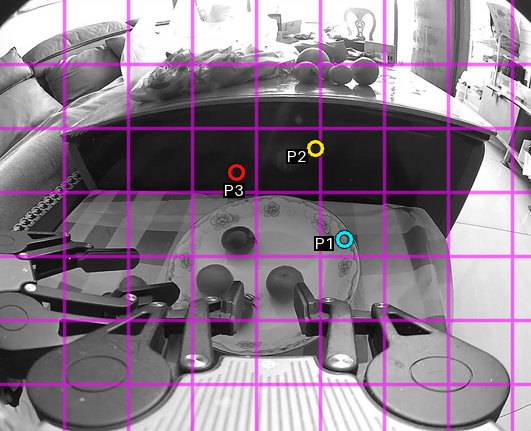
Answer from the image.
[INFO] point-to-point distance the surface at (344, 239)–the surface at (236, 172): 15.8 centimetres.
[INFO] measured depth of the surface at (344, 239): 22.5 centimetres.
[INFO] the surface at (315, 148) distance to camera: 25.4 centimetres.
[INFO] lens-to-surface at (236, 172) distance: 30.2 centimetres.
